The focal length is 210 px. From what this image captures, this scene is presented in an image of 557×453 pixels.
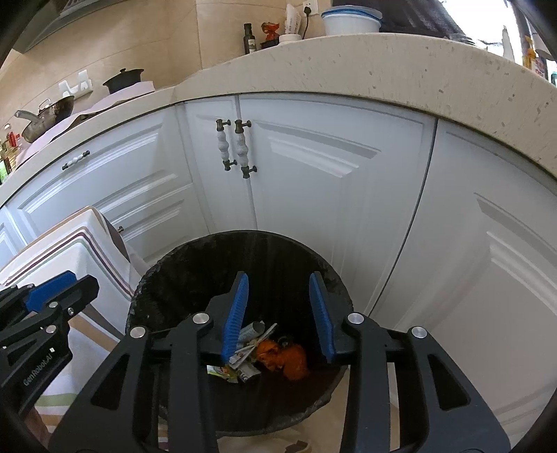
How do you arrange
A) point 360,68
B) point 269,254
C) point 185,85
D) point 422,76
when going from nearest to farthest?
point 422,76, point 360,68, point 269,254, point 185,85

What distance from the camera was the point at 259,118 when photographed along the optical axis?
0.33 metres

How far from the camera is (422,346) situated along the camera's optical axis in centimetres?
5.7

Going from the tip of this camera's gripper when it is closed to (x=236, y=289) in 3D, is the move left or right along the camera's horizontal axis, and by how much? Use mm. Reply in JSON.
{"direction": "left", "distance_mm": 22}

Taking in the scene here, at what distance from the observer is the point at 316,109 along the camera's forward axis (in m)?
0.23

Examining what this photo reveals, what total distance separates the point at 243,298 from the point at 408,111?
19.6 centimetres

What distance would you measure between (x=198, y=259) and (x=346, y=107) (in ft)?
0.94

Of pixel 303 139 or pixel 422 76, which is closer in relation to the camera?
pixel 422 76

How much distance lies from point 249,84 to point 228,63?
0.223 feet

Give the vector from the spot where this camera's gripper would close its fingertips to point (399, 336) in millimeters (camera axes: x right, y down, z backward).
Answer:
(48, 9, 60)

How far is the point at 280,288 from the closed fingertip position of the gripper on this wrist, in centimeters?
20.4

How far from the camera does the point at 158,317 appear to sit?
0.25 meters

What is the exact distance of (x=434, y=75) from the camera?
0.09 m

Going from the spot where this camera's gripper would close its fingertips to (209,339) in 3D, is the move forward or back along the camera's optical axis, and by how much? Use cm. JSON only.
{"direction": "back", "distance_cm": 6.0}

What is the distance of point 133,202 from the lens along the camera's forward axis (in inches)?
25.83

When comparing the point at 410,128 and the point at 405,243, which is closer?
the point at 410,128

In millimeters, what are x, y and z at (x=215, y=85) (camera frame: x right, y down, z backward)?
(-125, -272, -341)

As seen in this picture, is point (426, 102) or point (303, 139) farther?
point (303, 139)

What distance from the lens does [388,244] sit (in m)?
0.24

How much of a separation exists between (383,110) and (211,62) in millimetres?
778

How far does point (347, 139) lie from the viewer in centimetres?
21.9

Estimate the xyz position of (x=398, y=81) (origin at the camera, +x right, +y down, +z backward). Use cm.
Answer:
(9.0, -10.9, -11.7)

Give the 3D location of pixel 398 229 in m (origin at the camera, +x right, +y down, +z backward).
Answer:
(0.134, 0.005, -0.217)

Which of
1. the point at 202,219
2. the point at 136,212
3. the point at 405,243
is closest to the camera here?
the point at 405,243

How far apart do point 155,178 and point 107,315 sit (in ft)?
1.95

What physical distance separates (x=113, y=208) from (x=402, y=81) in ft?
2.80

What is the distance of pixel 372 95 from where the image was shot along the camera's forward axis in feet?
0.47
